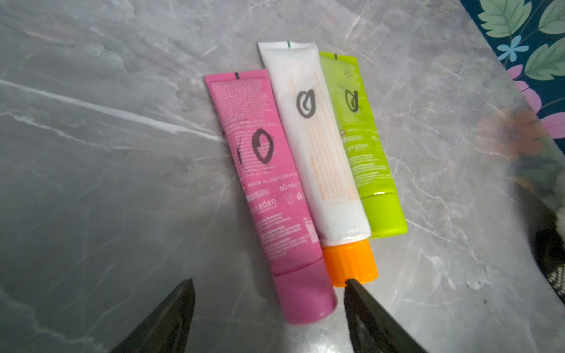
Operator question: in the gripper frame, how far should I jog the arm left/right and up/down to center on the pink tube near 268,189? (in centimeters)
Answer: The gripper should go 0.3 cm left and 3.5 cm up.
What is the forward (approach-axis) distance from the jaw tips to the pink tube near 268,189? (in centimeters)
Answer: 3.0 cm along the approach axis.
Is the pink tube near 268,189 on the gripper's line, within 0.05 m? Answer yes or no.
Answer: yes
